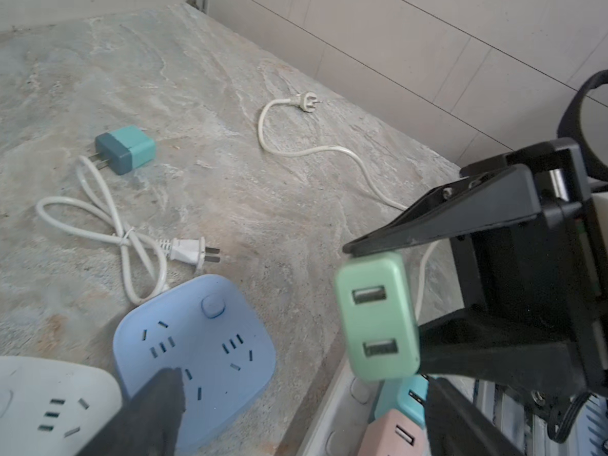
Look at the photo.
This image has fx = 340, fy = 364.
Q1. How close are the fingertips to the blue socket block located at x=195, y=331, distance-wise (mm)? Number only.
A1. 187

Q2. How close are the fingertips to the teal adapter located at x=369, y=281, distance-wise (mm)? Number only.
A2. 46

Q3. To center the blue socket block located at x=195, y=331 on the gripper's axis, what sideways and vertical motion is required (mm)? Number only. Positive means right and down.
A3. -78, 116

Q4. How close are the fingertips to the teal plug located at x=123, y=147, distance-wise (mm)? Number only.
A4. 339

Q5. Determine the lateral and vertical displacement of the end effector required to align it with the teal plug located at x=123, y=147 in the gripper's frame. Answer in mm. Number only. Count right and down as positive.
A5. -185, 39

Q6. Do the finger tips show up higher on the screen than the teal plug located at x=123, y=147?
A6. no

